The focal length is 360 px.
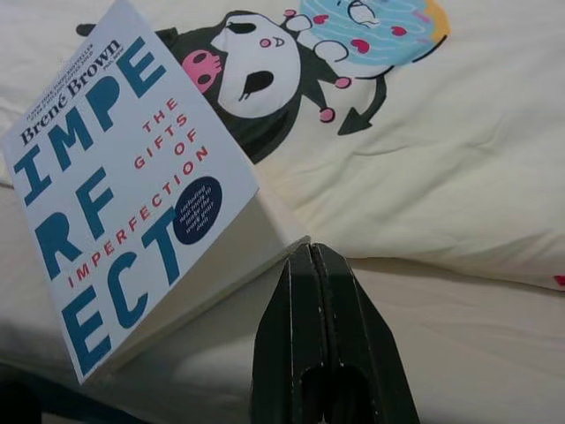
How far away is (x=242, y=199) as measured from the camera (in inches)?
6.30

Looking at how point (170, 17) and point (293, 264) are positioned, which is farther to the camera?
point (170, 17)

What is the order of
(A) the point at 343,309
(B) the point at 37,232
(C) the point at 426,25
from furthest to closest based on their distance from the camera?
(C) the point at 426,25
(B) the point at 37,232
(A) the point at 343,309

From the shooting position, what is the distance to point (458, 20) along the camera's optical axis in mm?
272

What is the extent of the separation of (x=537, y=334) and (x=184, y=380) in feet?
0.635

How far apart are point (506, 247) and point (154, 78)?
22.3cm

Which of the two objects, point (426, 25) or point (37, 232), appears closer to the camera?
point (37, 232)

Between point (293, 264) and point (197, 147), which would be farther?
point (197, 147)

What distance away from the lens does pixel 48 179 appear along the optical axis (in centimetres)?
23.1

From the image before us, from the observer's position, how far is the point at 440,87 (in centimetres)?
23.7

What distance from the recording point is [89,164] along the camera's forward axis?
0.219 m

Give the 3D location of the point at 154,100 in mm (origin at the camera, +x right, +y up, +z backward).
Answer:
(-76, 63, -212)

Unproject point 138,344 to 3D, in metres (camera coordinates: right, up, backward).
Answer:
(-0.076, -0.072, -0.190)

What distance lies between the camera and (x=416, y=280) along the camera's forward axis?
0.204m

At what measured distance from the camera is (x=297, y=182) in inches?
8.61

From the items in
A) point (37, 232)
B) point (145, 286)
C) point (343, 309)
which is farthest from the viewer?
point (37, 232)

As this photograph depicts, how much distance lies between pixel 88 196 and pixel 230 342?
0.390ft

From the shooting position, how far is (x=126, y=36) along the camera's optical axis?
0.235 metres

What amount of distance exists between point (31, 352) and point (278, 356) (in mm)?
228

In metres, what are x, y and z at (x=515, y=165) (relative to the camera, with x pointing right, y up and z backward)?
(0.133, 0.024, -0.206)

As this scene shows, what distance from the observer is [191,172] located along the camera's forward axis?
18.3 cm

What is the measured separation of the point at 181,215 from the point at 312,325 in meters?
0.120

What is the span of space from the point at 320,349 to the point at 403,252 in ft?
0.461
